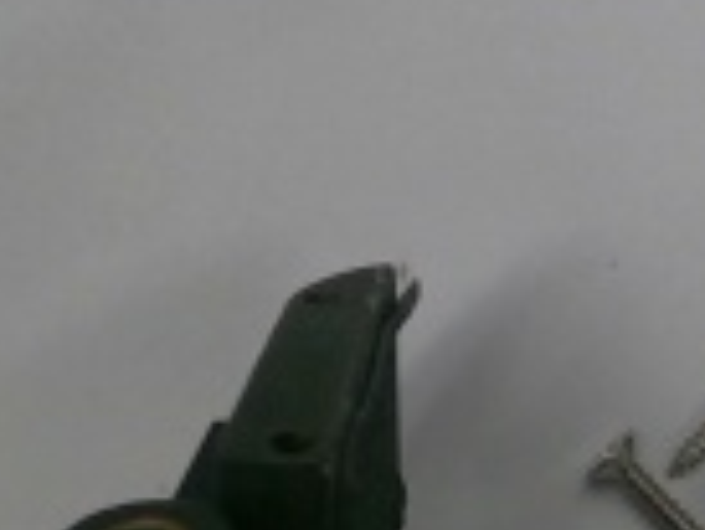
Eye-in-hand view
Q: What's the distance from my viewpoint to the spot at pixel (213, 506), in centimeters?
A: Somewhere near 7.2 cm.
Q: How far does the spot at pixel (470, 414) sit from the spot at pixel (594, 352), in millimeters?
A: Just about 16 mm.
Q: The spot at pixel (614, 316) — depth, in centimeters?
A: 12.7 cm.
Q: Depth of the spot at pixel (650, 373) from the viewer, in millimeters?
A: 125 mm, roughly.
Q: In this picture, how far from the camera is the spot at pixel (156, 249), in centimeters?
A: It's about 13.3 cm away.
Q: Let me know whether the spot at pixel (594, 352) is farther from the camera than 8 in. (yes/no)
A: No
